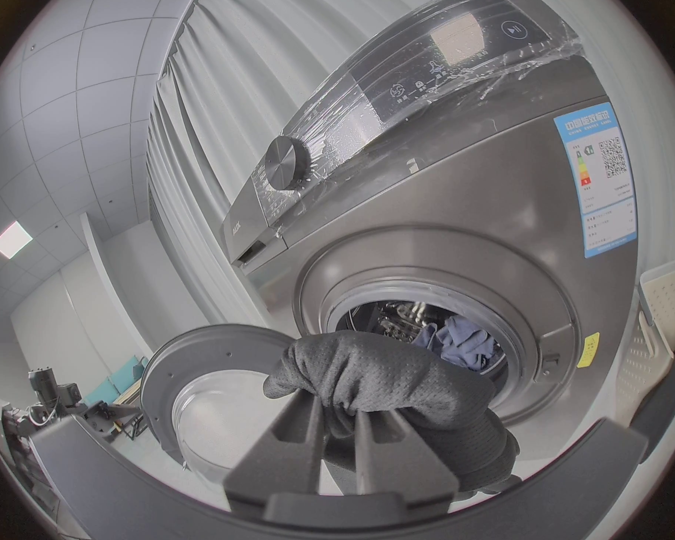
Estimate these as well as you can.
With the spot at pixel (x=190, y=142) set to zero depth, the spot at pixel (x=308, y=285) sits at -685 mm.
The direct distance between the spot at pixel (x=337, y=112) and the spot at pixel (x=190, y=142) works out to 1552 mm.
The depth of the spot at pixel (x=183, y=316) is 2903 mm.
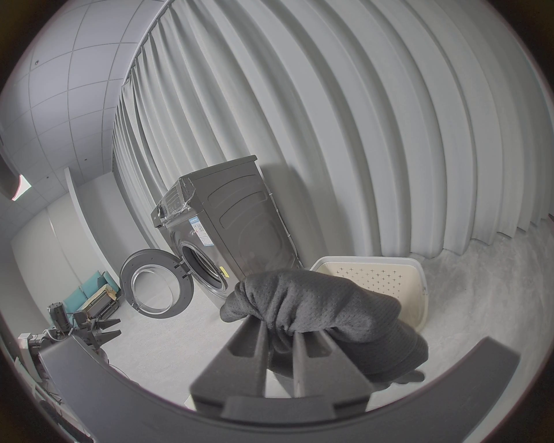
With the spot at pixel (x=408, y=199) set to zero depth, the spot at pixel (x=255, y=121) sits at 161 mm.
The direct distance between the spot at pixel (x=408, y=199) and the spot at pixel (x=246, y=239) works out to 764 mm.
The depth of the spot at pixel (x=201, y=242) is 504 mm.
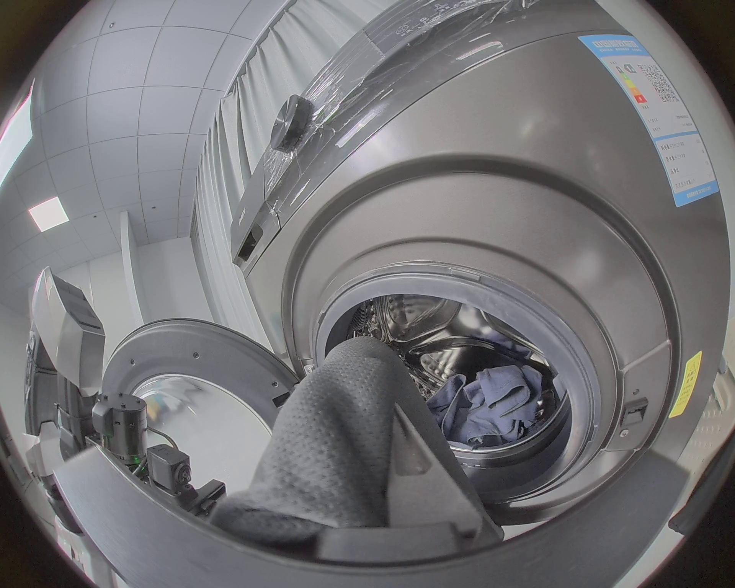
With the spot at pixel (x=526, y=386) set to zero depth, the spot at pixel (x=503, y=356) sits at 117 mm.
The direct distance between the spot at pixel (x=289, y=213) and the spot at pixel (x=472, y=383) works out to 403 mm.
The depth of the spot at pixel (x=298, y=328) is 287 mm.
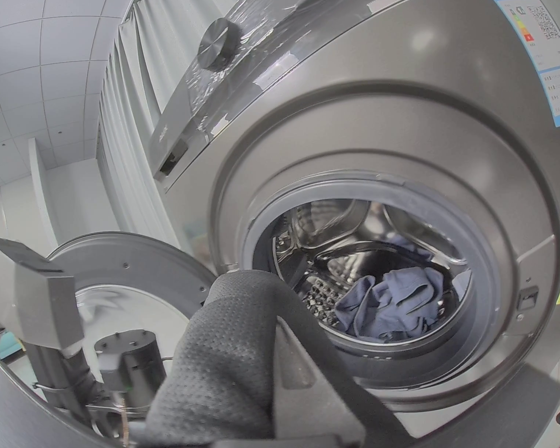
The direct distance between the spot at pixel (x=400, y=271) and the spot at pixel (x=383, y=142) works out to 330 mm.
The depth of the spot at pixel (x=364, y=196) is 151 mm.
